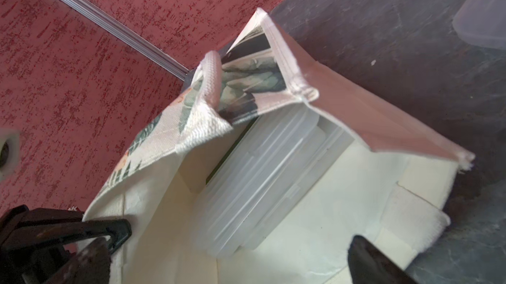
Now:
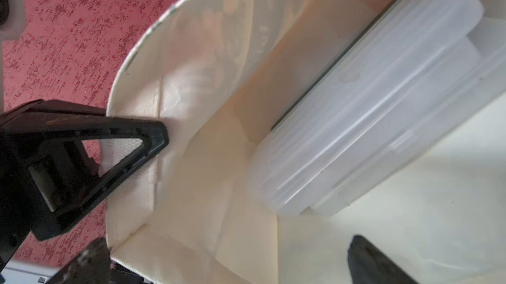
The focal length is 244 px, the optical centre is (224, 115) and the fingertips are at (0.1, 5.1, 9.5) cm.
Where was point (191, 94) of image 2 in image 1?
[147, 193]
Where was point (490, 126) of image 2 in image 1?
[337, 174]
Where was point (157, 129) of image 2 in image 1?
[122, 226]
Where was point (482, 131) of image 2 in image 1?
[334, 178]
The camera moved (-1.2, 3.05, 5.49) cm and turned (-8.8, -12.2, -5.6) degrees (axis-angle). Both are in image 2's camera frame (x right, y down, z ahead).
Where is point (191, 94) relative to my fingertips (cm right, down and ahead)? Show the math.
Same point in image 1: (147, 193)
Lens distortion: small, but non-square pixels can throw off triangulation
Depth ≈ 15.1 cm
Right of the camera = (x − centre x) × depth ÷ focal length = (191 − 224) × 15.1 ÷ 244 = -2.0 cm
Down from the camera = (y − centre y) × depth ÷ focal length = (94 − 115) × 15.1 ÷ 244 = -1.3 cm
Offset = (right, down, depth) − fingertips = (-2.0, -1.3, 15.1) − (0.1, 5.1, 9.5) = (-2.1, -6.4, 5.6) cm
Between the fingers? no
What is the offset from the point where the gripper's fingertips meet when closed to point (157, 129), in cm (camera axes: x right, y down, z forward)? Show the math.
Same point in image 1: (122, 226)
Lens distortion: small, but non-square pixels can throw off triangulation
Depth ≈ 14.9 cm
Right of the camera = (x − centre x) × depth ÷ focal length = (157 − 224) × 14.9 ÷ 244 = -4.1 cm
Down from the camera = (y − centre y) × depth ÷ focal length = (129 − 115) × 14.9 ÷ 244 = 0.9 cm
Offset = (right, down, depth) − fingertips = (-4.1, 0.9, 14.9) − (0.1, 5.1, 9.5) = (-4.2, -4.2, 5.4) cm
Between the fingers? no
